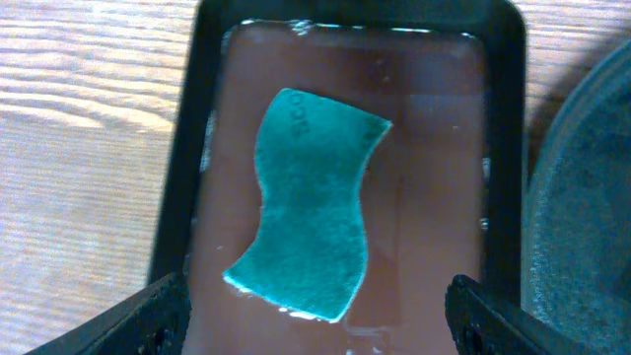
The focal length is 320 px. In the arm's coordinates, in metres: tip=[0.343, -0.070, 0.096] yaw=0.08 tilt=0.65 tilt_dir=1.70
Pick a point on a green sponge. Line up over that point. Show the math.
Green sponge: at (299, 267)
Where the gripper would land: (321, 269)
Error right in the image ~ -0.012 m
Error up in the image ~ 0.000 m
Image right, in the arm's axes = (cos(yaw), sin(yaw)) = (cos(0.08), sin(0.08)) = (0.997, 0.080)
Image up, in the arm's axes = (-sin(yaw), cos(yaw)) = (-0.080, 0.997)
Move = error right * image right + error up * image up = -0.012 * (0.997, 0.080) + 0.000 * (-0.080, 0.997) = (-0.012, -0.001) m
New position = tip + move = (0.343, -0.070) + (-0.012, -0.001) = (0.331, -0.071) m
Distance to move = sqrt((-0.012)**2 + (-0.001)**2) = 0.012 m
Lined up to begin with (within 0.02 m)? 0.012 < 0.02, so yes
